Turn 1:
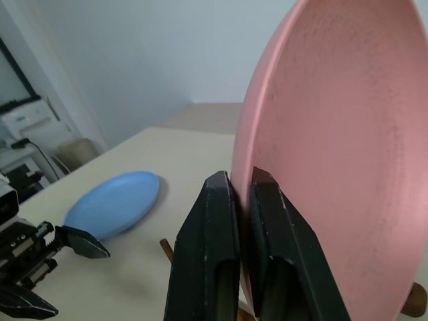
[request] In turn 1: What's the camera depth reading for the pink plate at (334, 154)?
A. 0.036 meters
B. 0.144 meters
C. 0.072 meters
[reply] B
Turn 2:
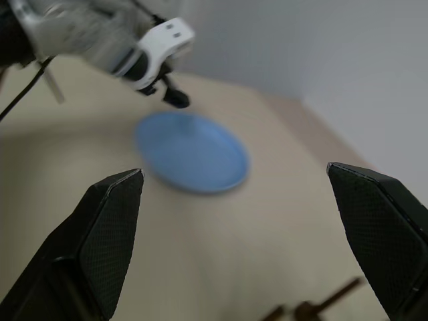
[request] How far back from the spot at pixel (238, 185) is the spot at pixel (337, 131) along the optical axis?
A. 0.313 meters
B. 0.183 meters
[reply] A
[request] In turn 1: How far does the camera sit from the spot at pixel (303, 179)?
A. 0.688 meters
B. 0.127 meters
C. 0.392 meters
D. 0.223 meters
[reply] B
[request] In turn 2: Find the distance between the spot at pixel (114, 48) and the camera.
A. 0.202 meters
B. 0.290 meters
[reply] B
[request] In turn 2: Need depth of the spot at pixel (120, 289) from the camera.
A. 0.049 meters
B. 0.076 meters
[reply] B
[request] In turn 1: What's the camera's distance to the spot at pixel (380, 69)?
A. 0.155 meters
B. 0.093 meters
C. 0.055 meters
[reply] A
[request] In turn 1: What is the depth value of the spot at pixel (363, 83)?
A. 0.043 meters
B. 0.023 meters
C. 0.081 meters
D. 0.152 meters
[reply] D
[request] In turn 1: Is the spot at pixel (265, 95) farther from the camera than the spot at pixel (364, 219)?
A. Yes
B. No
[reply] B
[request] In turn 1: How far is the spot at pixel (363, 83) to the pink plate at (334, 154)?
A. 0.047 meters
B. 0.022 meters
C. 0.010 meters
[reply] A
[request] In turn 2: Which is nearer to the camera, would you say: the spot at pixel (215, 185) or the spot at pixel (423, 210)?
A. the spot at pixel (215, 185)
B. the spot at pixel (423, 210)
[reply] B
